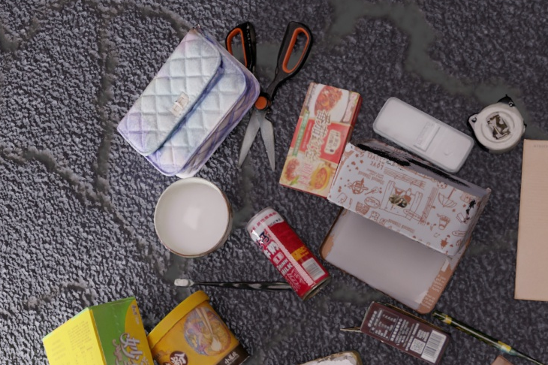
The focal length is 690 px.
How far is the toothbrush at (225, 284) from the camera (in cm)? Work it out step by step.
Edges: (174, 283), (291, 287)
True size across the line of sight ~ 16.9 cm
Apparent size = sqrt((291 - 174)**2 + (287 - 283)**2) = 117 px
Depth = focal length * true size / apparent size = 690 * 16.9 / 117 = 99.7 cm
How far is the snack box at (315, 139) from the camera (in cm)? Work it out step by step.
Edges: (337, 87), (304, 192)
True size across the line of sight ~ 15.5 cm
Apparent size = sqrt((337 - 304)**2 + (192 - 87)**2) = 110 px
Depth = focal length * true size / apparent size = 690 * 15.5 / 110 = 97.2 cm
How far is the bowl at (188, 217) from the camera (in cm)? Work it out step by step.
Edges: (193, 177), (193, 257)
True size across the line of sight ~ 11.5 cm
Apparent size = 257 - 177 = 80 px
Depth = focal length * true size / apparent size = 690 * 11.5 / 80 = 99.2 cm
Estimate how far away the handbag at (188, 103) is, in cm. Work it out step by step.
Edges: (232, 55), (147, 160)
True size across the line of sight ~ 19.4 cm
Apparent size = sqrt((232 - 147)**2 + (160 - 55)**2) = 135 px
Depth = focal length * true size / apparent size = 690 * 19.4 / 135 = 99.2 cm
